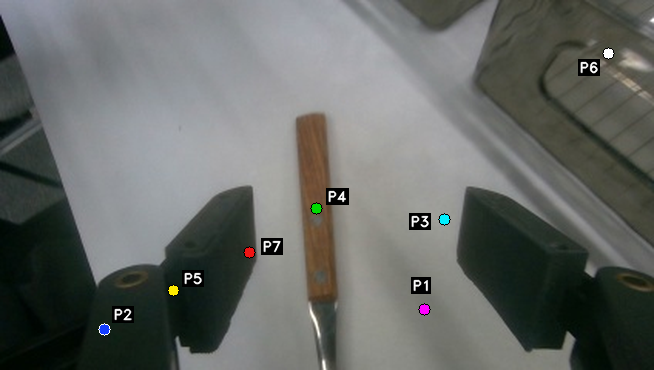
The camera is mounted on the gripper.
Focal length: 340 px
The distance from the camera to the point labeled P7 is 0.093 metres.
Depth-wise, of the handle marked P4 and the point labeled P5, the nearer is the point labeled P5.
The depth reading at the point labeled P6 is 0.106 metres.
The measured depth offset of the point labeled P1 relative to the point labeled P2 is 0.102 metres.
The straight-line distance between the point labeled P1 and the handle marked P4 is 0.069 metres.
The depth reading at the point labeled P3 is 0.165 metres.
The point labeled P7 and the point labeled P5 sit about 0.028 metres from each other.
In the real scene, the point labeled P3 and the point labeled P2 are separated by 0.146 metres, point to point.
